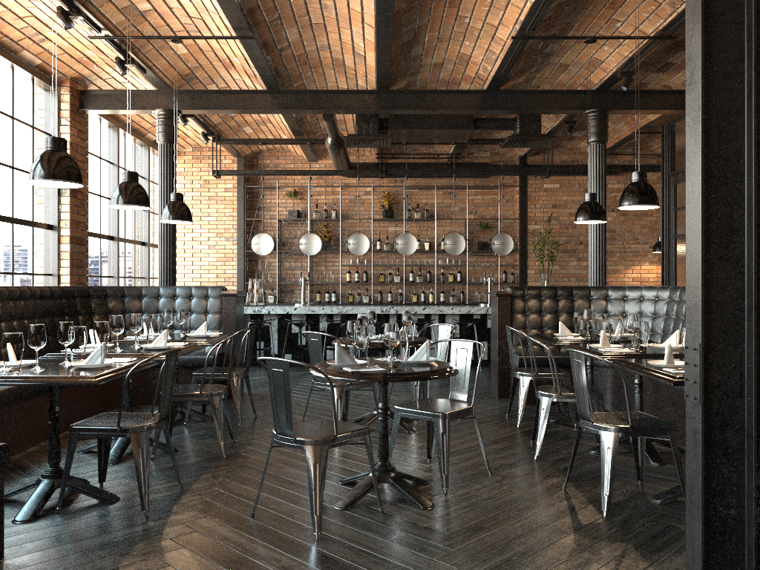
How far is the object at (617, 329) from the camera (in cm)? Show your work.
Opposite edges: (615, 318), (615, 340)
Physical span ≈ 19.3 cm
Apparent span = 340 − 318 = 22 px
Focal length ≈ 660 px
Depth = focal length × physical span / apparent span = 660 × 19.3 / 22 = 579.0 cm
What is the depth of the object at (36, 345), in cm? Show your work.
Opposite edges: (37, 323), (37, 373)
Physical span ≈ 26.8 cm
Apparent span = 373 − 323 = 50 px
Depth = focal length × physical span / apparent span = 660 × 26.8 / 50 = 353.8 cm
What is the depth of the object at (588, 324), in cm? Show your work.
Opposite edges: (587, 308), (588, 339)
Physical span ≈ 27.0 cm
Apparent span = √((588 − 587)² + (339 − 308)²) = 31 px
Depth = focal length × physical span / apparent span = 660 × 27.0 / 31 = 574.8 cm
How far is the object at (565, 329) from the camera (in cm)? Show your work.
Opposite edges: (559, 321), (579, 335)
Physical span ≈ 22.2 cm
Apparent span = √((579 − 559)² + (335 − 321)²) = 24 px
Depth = focal length × physical span / apparent span = 660 × 22.2 / 24 = 610.5 cm
